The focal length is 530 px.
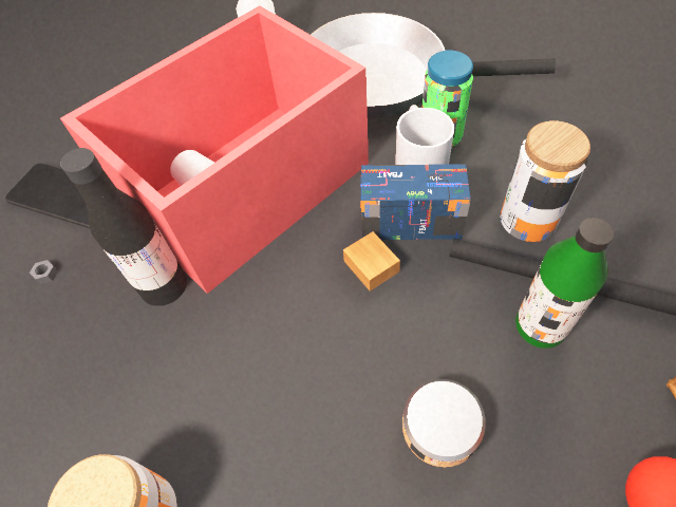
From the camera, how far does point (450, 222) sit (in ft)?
2.188

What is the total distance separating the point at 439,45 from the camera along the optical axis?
860 millimetres

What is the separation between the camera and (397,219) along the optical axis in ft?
2.184

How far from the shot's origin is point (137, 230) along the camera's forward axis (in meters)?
0.562

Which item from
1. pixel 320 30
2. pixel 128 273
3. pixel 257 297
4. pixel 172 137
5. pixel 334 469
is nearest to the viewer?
pixel 334 469

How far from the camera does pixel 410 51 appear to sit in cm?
91.6

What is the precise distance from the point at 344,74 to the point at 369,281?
25.3cm

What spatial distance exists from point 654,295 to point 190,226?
1.781 feet

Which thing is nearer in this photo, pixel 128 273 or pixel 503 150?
pixel 128 273

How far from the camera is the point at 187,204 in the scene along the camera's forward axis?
558 millimetres

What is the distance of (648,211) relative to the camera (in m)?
0.702

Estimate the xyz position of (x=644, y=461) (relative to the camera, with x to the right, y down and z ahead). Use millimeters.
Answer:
(297, 201, 492)

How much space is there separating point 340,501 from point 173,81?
21.24 inches

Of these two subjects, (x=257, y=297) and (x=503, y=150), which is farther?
(x=503, y=150)

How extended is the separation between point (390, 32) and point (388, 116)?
19.3 cm

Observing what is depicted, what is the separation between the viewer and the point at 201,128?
2.510ft

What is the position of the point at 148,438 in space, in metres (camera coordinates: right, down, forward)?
(-0.205, 0.201, 0.582)
